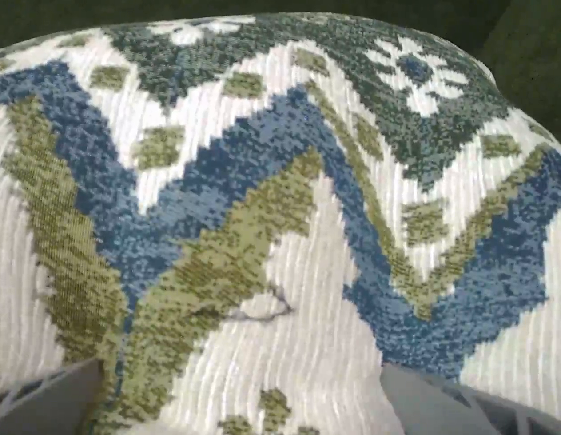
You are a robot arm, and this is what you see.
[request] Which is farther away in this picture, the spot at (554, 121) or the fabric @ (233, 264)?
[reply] The spot at (554, 121)
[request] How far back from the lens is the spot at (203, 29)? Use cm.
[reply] Around 15.6 centimeters
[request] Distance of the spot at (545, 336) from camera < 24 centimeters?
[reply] Yes
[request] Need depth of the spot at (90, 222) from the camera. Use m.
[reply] Around 0.106 meters
